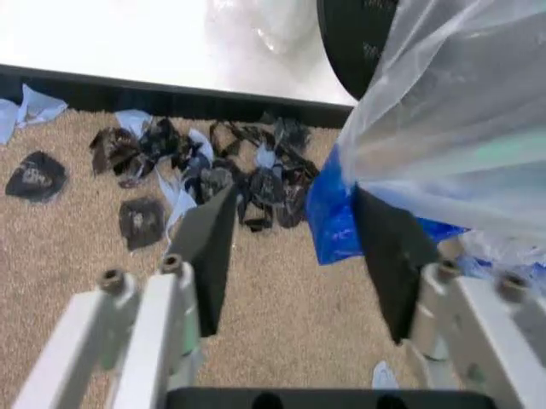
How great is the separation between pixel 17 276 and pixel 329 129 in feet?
1.796

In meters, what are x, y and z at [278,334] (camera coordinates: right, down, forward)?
(0.009, 0.140, 0.406)

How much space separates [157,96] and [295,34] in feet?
0.805

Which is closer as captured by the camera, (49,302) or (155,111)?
(49,302)

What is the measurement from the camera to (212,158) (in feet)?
1.537

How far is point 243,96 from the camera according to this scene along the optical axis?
0.493m

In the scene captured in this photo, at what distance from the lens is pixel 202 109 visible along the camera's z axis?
0.484 metres

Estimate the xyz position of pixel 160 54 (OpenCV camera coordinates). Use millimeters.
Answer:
(-162, -167, 399)

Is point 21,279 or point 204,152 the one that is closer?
point 21,279

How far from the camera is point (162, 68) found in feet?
1.364

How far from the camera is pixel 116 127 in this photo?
43.0cm

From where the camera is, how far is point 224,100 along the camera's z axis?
0.484m

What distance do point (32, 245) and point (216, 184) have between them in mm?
241

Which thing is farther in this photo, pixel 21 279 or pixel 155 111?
pixel 155 111

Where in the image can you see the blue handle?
(333, 213)

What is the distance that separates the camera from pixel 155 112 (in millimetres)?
458

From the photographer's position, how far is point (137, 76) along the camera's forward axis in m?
0.415

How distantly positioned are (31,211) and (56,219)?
0.029 m
